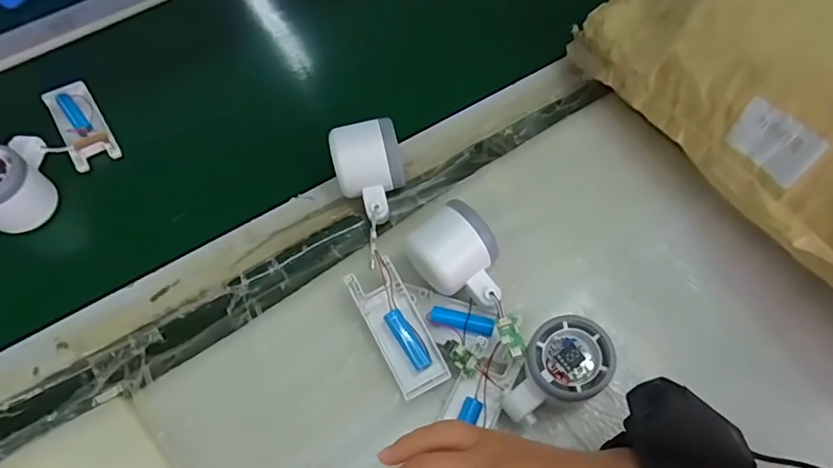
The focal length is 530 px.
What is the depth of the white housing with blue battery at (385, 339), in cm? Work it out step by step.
Opposite edges: (352, 273), (416, 397)
Physical span ≈ 10.7 cm
Apparent span = √((416 − 352)² + (397 − 273)²) = 140 px
Depth = focal length × physical span ÷ apparent span = 530 × 10.7 ÷ 140 = 40.5 cm
